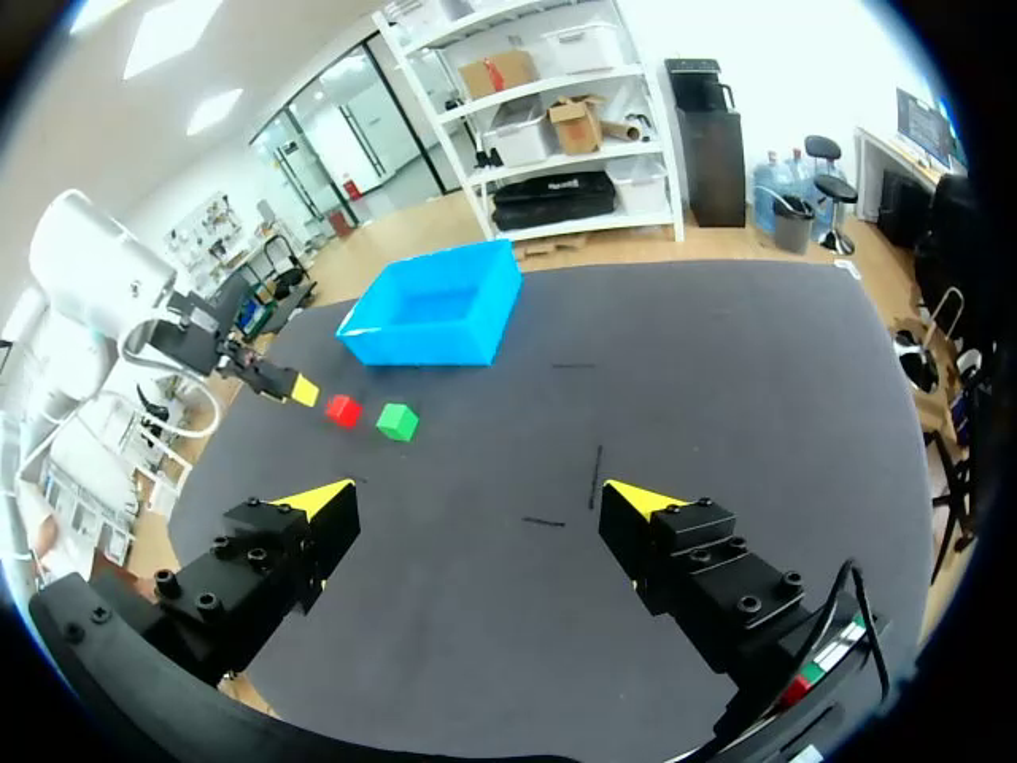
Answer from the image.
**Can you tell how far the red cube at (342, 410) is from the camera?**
around 40.0 cm

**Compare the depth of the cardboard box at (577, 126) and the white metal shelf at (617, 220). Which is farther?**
the white metal shelf

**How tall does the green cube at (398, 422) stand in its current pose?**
around 2.7 cm

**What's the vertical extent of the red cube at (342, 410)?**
around 2.7 cm

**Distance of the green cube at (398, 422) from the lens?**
around 34.9 cm

